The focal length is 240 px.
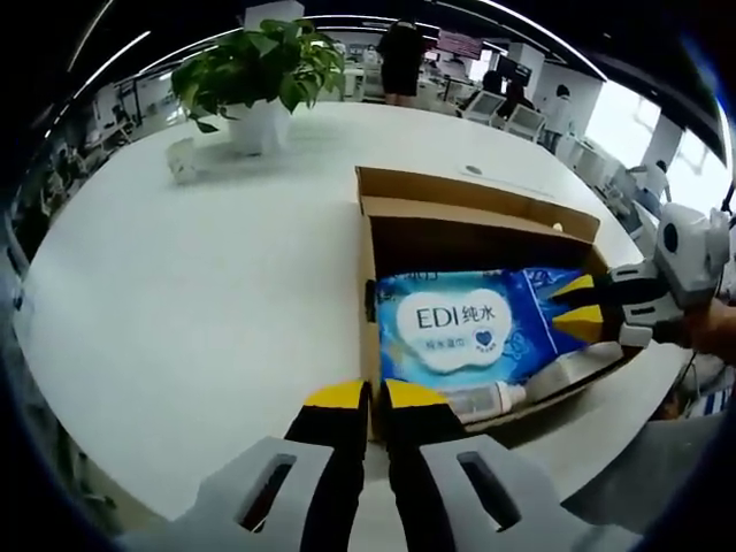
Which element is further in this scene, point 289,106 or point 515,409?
point 289,106

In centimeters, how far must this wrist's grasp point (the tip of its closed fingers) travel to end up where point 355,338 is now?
9.4

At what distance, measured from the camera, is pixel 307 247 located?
0.913ft

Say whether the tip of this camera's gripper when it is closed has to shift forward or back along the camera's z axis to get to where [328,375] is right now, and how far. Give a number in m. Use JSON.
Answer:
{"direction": "forward", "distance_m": 0.067}

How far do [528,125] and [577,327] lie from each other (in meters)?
3.271

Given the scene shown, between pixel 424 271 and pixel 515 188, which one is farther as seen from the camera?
pixel 515 188

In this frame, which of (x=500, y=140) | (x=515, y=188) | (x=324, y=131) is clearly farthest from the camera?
(x=500, y=140)

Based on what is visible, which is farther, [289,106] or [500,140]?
[500,140]

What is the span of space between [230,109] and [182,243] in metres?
0.264

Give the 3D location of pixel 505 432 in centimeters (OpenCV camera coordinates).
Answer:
(11.8, 14.7, 16.4)

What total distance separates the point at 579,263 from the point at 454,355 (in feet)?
0.720

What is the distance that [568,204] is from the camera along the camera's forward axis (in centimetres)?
49.3

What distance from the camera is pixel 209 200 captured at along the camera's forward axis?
32.6cm

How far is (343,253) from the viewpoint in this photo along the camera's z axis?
0.279m

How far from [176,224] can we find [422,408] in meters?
0.413

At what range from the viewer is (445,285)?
0.219 m

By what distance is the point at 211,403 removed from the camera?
0.154m

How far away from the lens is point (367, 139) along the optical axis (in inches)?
20.55

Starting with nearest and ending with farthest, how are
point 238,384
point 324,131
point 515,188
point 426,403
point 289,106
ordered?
1. point 426,403
2. point 238,384
3. point 289,106
4. point 515,188
5. point 324,131

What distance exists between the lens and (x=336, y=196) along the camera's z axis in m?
0.351

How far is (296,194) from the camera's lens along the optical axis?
13.58 inches

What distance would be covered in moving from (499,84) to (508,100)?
0.542 m

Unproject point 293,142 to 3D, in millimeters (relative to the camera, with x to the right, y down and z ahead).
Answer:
(-195, -308, 487)

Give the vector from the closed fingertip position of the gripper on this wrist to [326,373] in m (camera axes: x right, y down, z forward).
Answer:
(-0.041, 0.035, 0.067)

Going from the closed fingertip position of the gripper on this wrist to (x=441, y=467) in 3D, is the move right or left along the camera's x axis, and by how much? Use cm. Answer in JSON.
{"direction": "right", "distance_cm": 1.9}

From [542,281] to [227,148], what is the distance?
0.679 m

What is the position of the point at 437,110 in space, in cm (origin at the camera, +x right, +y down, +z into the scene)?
(71.6, -191.6, 234.3)
